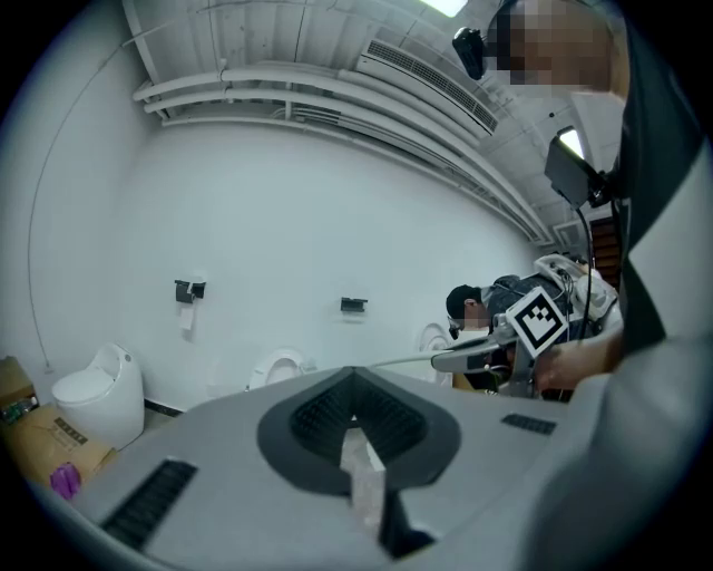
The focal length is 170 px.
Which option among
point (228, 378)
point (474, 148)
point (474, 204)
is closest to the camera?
point (228, 378)

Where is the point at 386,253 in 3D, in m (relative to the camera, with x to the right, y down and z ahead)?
(0.256, -0.263, 1.384)

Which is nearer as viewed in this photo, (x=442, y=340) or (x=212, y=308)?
(x=212, y=308)

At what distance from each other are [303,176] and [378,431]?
1.53 meters

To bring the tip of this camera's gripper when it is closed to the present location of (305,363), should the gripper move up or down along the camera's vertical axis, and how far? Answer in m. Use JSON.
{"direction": "down", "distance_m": 0.352}

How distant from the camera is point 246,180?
103.2 cm

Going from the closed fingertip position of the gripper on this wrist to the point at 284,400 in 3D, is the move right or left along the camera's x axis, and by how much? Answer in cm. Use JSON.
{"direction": "left", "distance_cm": 4.1}

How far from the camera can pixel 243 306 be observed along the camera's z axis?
99.9 cm

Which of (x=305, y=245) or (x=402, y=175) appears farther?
(x=402, y=175)

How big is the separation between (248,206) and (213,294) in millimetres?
669

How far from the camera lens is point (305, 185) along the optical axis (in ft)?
3.91

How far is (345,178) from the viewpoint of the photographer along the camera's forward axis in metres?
1.31

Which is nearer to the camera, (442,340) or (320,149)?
(442,340)

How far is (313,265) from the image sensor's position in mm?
1179

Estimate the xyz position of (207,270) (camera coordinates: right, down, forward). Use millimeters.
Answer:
(-1004, -99, 924)

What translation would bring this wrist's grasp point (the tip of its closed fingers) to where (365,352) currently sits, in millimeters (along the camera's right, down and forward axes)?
(74, 484, 1158)

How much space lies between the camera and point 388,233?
1.41 metres

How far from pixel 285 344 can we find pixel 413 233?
4.704 feet

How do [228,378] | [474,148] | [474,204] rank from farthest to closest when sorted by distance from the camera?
1. [474,204]
2. [474,148]
3. [228,378]

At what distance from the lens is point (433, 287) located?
1533 millimetres

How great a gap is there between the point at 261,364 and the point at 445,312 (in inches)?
63.29

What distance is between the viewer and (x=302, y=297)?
113.9cm

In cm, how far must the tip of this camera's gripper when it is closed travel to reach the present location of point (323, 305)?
110.4

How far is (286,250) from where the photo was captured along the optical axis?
1.12m

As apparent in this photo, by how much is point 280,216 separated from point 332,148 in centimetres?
85.0

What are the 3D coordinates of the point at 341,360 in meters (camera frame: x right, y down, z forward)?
(-0.106, 0.573, 1.199)

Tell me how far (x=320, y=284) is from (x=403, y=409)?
1.16 m
